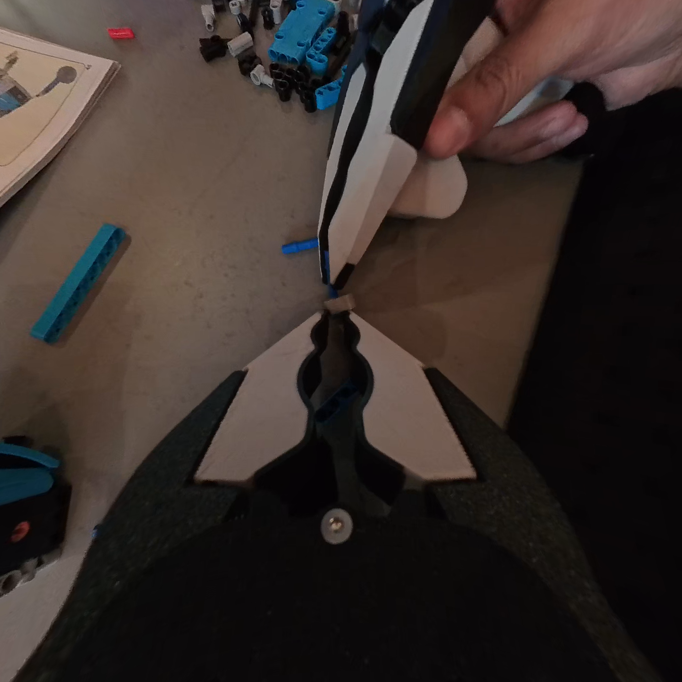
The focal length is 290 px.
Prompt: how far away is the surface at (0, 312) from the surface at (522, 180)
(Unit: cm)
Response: They're about 30.8 centimetres apart.

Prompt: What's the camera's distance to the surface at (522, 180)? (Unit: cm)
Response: 17.5 centimetres, roughly.

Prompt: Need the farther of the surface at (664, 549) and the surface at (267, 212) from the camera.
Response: The surface at (267, 212) is further.

